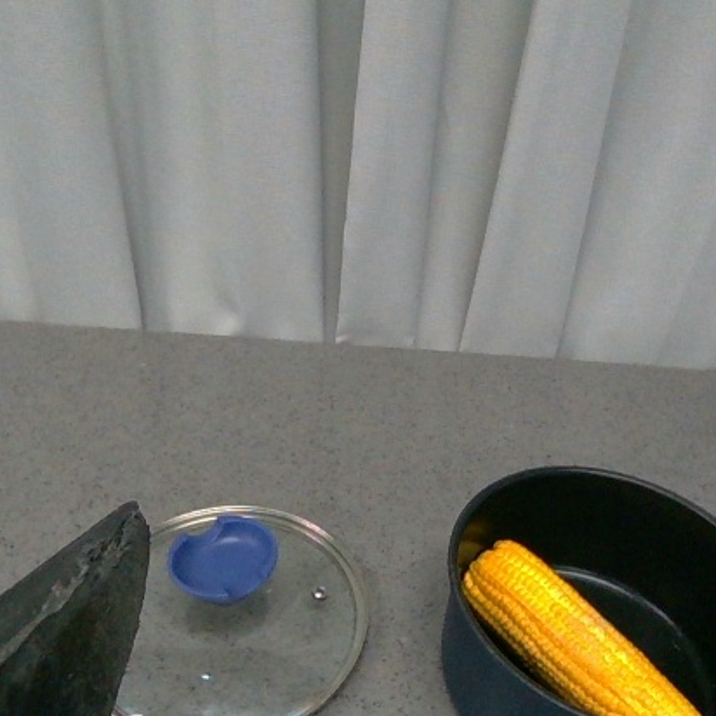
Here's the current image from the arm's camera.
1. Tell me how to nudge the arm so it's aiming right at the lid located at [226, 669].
left by 89 millimeters, down by 257 millimeters
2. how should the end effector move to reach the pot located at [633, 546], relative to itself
right by 154 millimeters, down by 224 millimeters, forward by 246 millimeters
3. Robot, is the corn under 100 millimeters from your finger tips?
no
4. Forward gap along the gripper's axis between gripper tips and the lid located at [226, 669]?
182 millimeters
